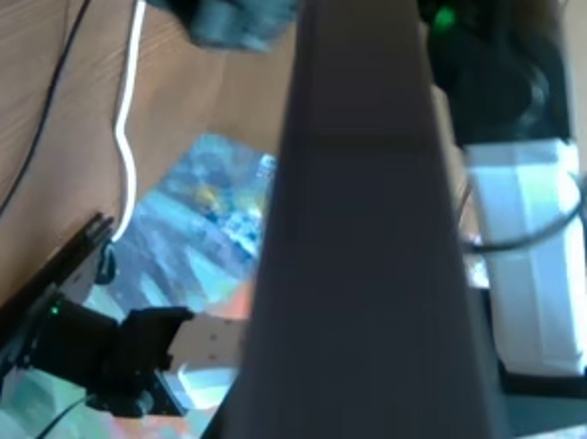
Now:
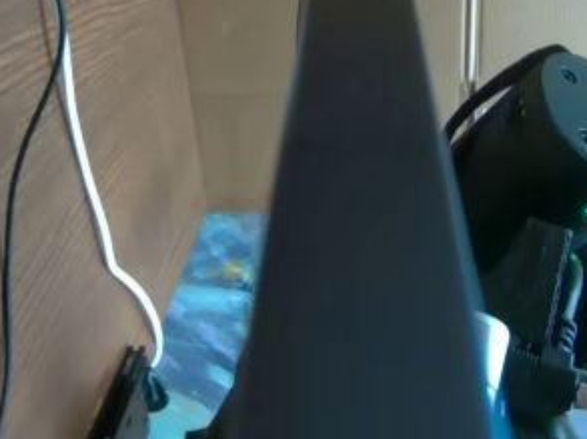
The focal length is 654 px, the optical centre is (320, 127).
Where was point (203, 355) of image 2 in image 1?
[142, 264]
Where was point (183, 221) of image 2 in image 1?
[187, 125]
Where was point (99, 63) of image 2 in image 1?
out of view
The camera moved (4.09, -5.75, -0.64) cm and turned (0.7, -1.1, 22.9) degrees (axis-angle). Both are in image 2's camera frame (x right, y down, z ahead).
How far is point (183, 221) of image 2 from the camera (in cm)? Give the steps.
In image 1: (187, 125)
Lens distortion: small
Corrected for the turn = (187, 125) rotated by (-0.7, 1.1, -22.9) degrees = (211, 182)
Parallax in y = 182 − 221 = -39 px
Pixels from centre = 182 − 127 = 55 px
Depth = (focal length × move down − pixels from centre × move ahead) / parallax = (654 × (-5.75) − 55 × (-0.64)) / (-39) = (-3760.5 − (-35.2)) / (-39) = -3725.3 / (-39) = 95.5 cm
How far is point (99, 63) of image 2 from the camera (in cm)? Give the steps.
In image 1: out of view, so can't triangulate
Depth by eye ≈ 66.3 cm
